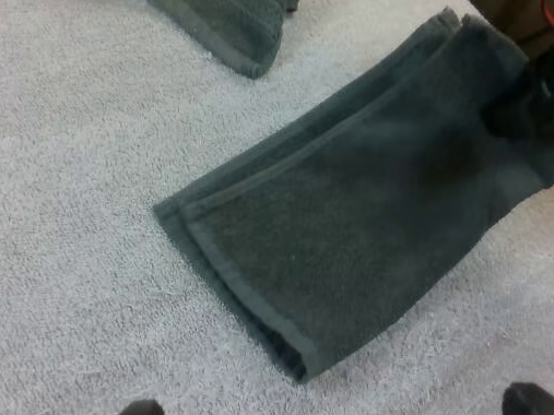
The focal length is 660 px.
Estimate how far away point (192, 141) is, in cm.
43.4
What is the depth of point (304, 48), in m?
0.521
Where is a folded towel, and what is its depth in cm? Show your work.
Location: (362, 226)
Edges: (318, 105), (442, 276)
Size in the image = √((442 − 318)² + (276 − 105)²) = 211 px
True size ≈ 14.8 cm
Distance from the camera = focal length × true size / size in the image = 660 × 14.8 / 211 = 46.3 cm
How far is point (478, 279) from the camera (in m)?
0.477
